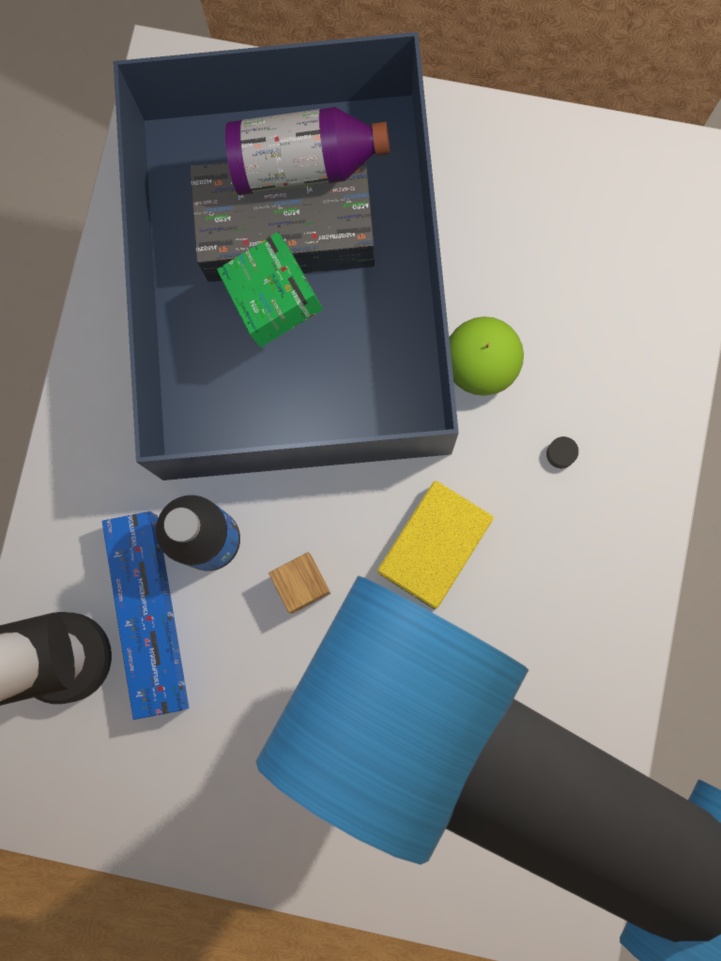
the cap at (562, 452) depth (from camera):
109.6 centimeters.
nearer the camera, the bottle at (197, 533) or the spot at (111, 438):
The bottle at (197, 533).
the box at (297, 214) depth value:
108.6 centimeters.
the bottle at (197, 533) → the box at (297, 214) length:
34.4 centimeters.
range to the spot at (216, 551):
100.5 centimeters.
